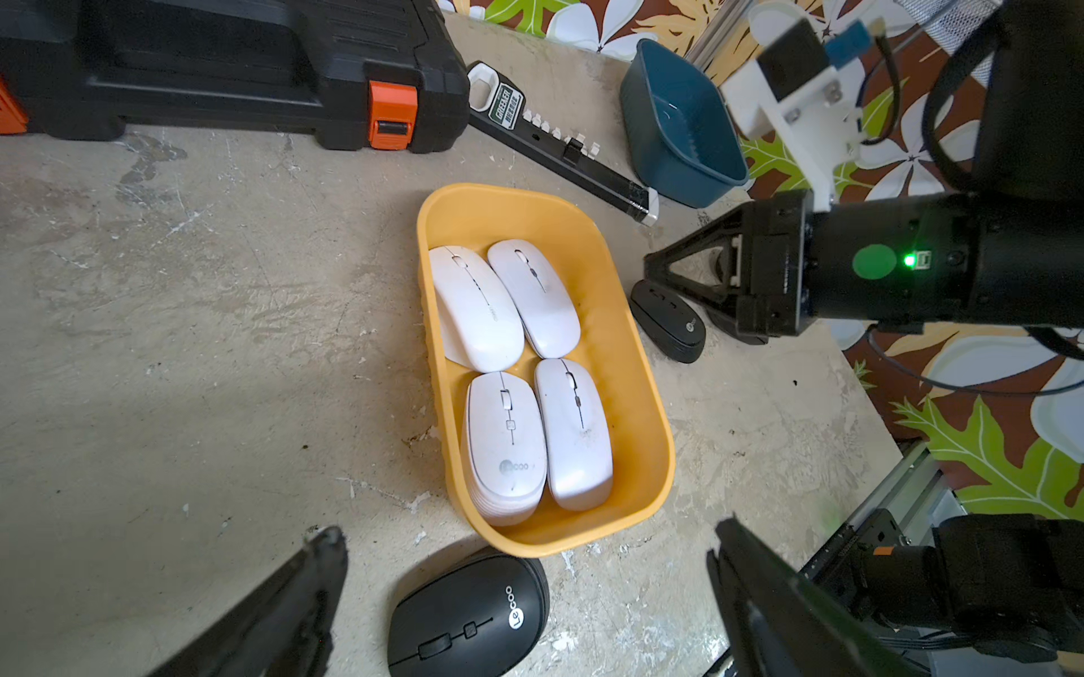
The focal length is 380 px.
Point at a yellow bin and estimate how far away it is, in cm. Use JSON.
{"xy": [468, 215], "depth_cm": 31.1}
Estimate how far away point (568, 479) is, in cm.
27.3
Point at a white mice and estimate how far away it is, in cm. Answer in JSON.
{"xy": [525, 271], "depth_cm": 32.8}
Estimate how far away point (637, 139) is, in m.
0.52
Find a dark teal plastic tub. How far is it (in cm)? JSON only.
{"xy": [675, 109], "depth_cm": 63.7}
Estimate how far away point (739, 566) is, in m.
0.09
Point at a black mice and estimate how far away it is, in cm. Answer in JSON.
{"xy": [468, 624], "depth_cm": 21.0}
